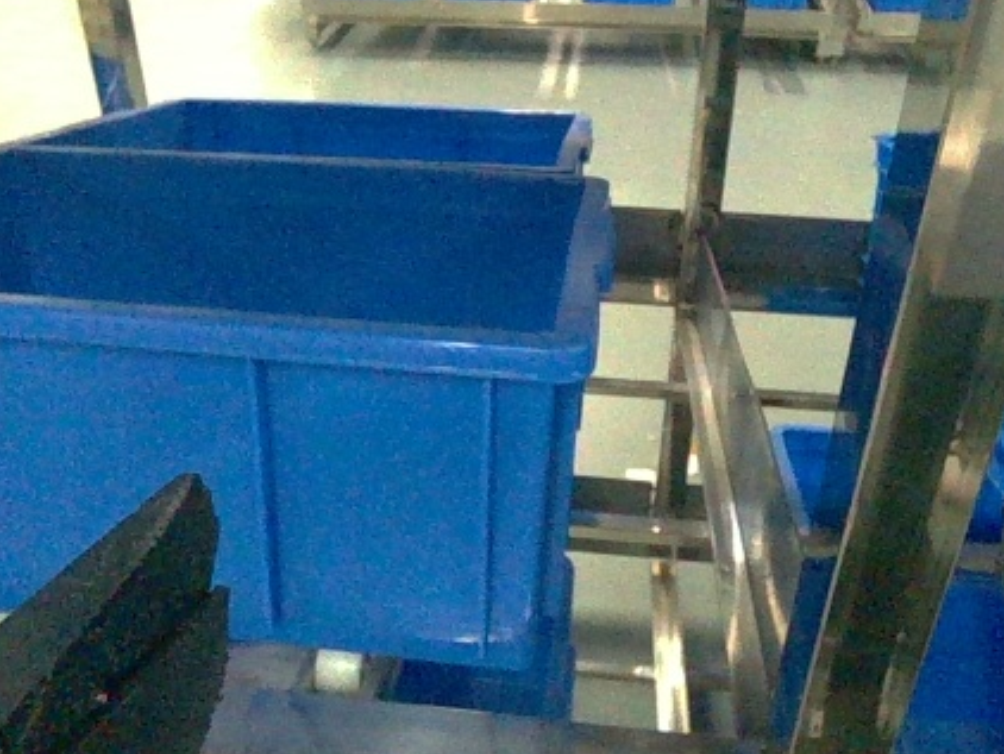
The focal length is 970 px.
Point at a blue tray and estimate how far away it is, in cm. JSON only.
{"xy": [274, 127], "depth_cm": 106.7}
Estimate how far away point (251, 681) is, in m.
0.461
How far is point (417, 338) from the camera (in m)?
0.374
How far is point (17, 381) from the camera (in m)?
0.412
